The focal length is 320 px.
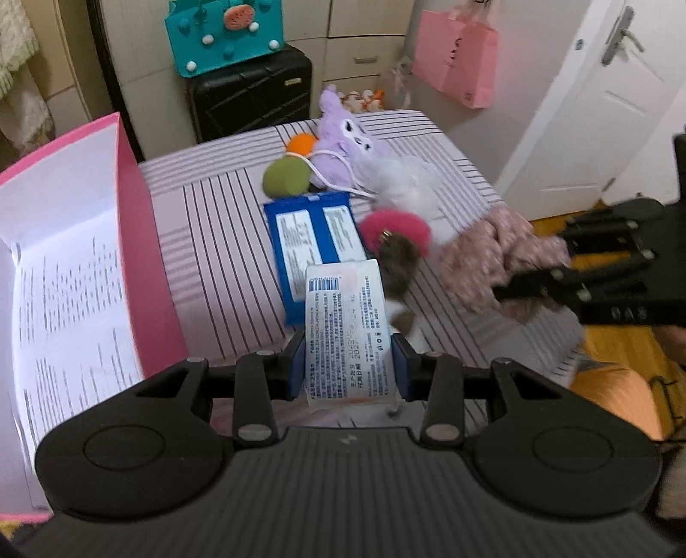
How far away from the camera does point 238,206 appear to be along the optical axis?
0.964 feet

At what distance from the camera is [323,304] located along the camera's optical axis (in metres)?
0.160

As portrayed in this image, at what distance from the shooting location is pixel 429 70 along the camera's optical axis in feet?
2.840

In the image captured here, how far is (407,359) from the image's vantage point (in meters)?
0.115

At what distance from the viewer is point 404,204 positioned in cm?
28.1

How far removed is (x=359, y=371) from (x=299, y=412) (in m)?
0.101

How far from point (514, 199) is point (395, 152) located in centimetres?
86.6

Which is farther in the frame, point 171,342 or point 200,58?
point 200,58

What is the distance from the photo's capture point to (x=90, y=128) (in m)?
0.188

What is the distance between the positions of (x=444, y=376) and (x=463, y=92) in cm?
93.2

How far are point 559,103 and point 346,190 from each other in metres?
0.758

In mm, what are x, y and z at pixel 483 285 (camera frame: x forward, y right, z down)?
(202, 93, 13)

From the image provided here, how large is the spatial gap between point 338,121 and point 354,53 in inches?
36.00

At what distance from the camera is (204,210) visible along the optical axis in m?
0.287

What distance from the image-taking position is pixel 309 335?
149mm

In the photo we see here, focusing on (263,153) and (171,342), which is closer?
(171,342)

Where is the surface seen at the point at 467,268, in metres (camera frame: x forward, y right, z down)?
(0.214, 0.085, 0.002)

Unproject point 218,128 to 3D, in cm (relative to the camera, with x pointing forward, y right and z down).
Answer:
(74.9, -33.8, -36.7)

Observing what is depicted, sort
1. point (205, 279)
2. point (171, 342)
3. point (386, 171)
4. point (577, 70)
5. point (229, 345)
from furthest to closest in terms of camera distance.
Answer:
point (577, 70) → point (386, 171) → point (205, 279) → point (229, 345) → point (171, 342)

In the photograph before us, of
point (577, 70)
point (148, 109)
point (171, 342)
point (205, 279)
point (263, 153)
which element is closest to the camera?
point (171, 342)

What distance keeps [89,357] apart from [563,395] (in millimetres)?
300

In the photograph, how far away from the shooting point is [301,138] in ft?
0.997

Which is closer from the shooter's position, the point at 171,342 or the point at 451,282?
the point at 171,342
